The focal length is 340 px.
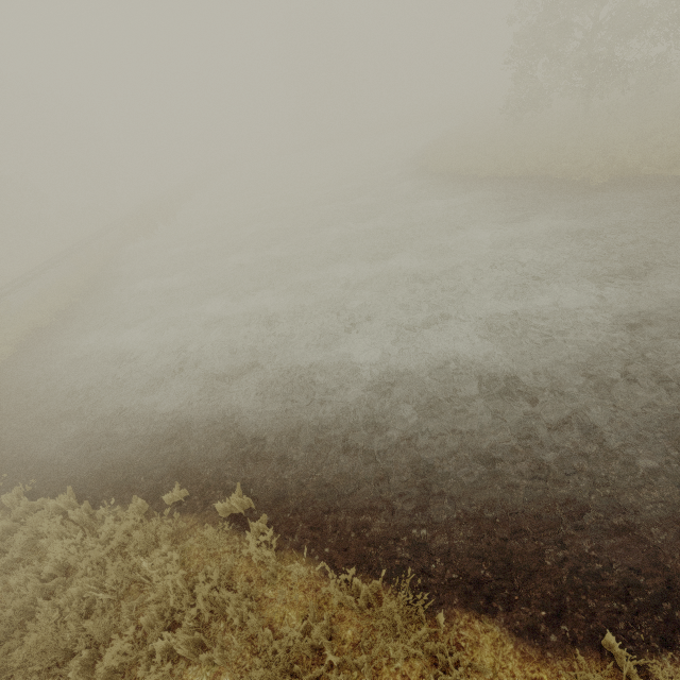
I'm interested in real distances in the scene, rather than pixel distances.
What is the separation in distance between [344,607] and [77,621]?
3596mm

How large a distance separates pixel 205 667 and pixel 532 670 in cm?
360

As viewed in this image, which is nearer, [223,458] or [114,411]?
[223,458]

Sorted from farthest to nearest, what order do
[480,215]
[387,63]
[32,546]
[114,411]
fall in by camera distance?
[387,63], [480,215], [114,411], [32,546]

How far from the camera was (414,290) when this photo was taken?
33.5 feet

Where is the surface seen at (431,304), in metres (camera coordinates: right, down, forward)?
(2.53, -0.98, 9.38)

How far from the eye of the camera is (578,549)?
4078mm

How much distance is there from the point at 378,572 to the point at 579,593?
2.24 m

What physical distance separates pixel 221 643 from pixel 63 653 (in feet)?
7.07

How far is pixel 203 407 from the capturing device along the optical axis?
806 centimetres

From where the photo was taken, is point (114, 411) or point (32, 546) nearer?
point (32, 546)

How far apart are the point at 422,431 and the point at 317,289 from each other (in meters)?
7.19

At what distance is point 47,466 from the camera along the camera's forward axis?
25.1ft

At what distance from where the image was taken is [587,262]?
910 cm

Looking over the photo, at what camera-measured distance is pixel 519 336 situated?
745cm

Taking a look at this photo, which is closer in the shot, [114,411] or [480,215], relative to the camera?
[114,411]

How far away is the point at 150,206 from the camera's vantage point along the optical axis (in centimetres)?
3234

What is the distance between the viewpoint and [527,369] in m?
6.62

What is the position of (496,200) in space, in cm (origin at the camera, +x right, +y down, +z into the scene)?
(671, -598, 1455)

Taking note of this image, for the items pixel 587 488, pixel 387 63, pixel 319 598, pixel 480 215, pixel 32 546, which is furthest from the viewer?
pixel 387 63

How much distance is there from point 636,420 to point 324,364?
585cm

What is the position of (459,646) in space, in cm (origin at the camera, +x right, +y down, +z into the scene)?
(128, 327, 363)

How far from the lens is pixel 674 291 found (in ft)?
24.2
